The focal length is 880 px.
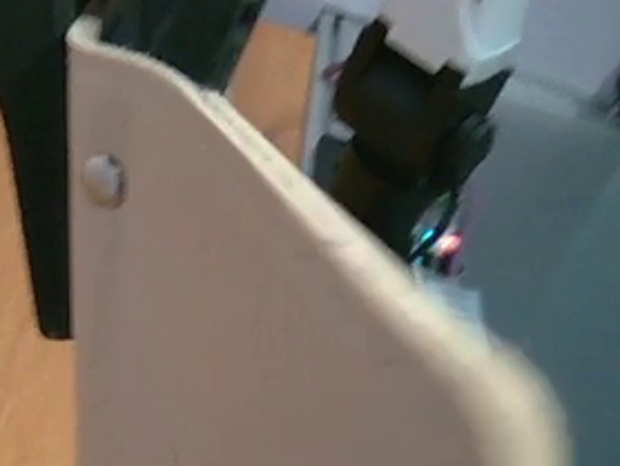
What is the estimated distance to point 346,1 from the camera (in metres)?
0.820

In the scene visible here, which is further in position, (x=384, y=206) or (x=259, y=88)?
(x=259, y=88)

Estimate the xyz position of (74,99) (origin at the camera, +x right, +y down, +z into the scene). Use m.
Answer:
(-0.029, -0.017, 0.108)

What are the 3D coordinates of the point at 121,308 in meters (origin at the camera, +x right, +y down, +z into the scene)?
(-0.024, 0.009, 0.107)

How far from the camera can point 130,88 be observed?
0.321 ft

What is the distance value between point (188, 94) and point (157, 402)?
0.036 metres

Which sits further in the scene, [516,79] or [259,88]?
[516,79]

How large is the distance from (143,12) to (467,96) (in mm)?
371

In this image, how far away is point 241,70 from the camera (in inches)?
27.67

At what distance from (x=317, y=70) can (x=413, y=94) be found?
0.275 m

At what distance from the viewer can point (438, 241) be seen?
23.08 inches

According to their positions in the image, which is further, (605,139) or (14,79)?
(605,139)

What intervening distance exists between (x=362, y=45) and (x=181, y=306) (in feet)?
1.376

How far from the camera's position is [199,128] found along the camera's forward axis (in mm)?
83

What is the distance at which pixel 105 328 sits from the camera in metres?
0.113

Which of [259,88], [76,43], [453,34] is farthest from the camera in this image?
[259,88]

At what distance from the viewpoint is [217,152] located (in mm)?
79

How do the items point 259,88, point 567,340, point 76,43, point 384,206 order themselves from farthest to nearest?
1. point 259,88
2. point 567,340
3. point 384,206
4. point 76,43

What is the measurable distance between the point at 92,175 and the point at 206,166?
0.031 metres

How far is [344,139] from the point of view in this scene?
0.664 m

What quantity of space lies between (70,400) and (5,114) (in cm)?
32.3

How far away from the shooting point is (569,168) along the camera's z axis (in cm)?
74.8

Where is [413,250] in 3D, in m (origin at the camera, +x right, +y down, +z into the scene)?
(0.064, 0.012, 0.568)
